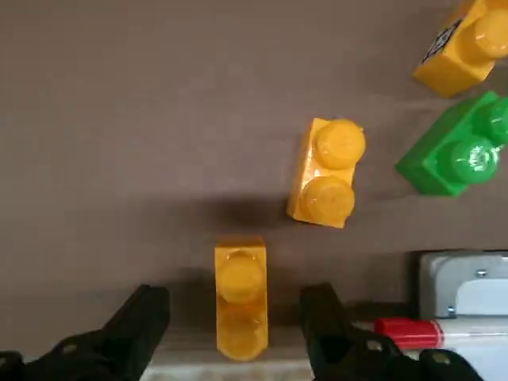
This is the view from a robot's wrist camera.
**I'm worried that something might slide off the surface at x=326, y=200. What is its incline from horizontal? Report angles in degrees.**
1

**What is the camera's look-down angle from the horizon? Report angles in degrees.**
89

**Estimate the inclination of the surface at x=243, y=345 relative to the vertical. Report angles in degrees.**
87

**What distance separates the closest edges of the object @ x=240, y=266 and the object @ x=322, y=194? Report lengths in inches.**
0.9

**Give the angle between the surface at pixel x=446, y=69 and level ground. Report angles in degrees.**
89

